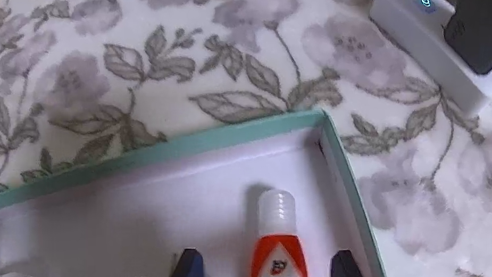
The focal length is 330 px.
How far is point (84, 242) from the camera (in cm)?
16.9
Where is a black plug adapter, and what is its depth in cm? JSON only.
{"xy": [490, 20], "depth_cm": 14.1}
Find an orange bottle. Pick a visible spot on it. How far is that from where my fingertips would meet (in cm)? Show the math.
Where the fingertips would meet: pixel (266, 261), depth ≈ 12.9 cm
Orange bottle: pixel (280, 273), depth ≈ 14.3 cm
Forward = object depth - fingertip depth = 14.3 - 12.9 = 1.4 cm
Right of the fingertips ≈ 0.6 cm
Down from the fingertips ≈ 1.0 cm
Straight-line distance = √(forward² + right² + down²) = √(1.4² + 0.6² + 1.0²) = 1.8 cm
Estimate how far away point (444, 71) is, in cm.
19.5
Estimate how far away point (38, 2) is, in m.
0.258
